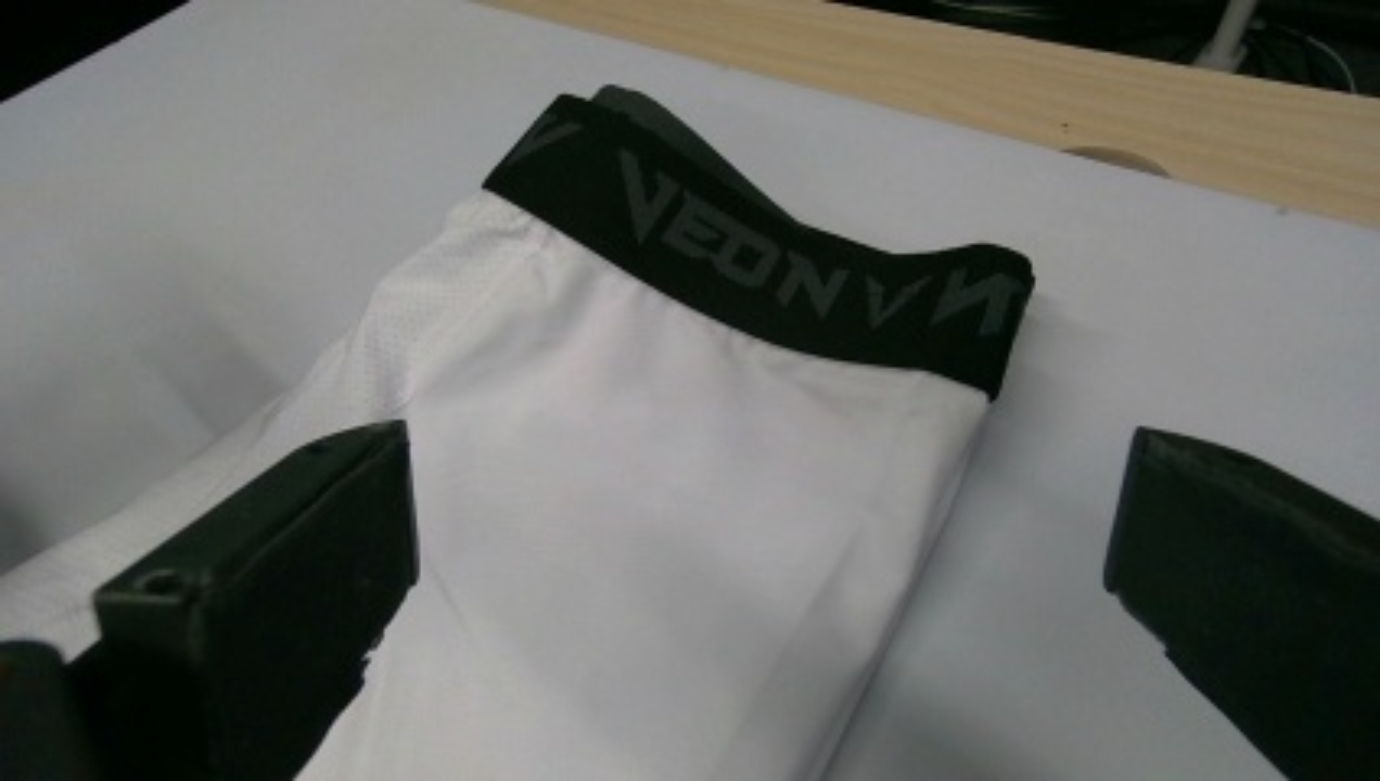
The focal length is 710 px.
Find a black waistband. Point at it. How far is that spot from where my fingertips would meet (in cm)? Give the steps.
Where the fingertips would meet: at (745, 431), depth ≈ 11.2 cm
Black waistband: at (844, 301), depth ≈ 17.7 cm
Forward = object depth - fingertip depth = 17.7 - 11.2 = 6.5 cm
Right of the fingertips ≈ 3.0 cm
Down from the fingertips ≈ -2.9 cm
Distance = sqrt(forward^2 + right^2 + down^2) = sqrt(6.5^2 + 3.0^2 + (-2.9)^2) = 7.7 cm
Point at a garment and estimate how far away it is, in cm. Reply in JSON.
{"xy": [688, 382], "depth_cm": 18.0}
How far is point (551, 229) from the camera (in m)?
0.190
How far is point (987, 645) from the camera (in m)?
0.142
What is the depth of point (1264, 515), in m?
0.067
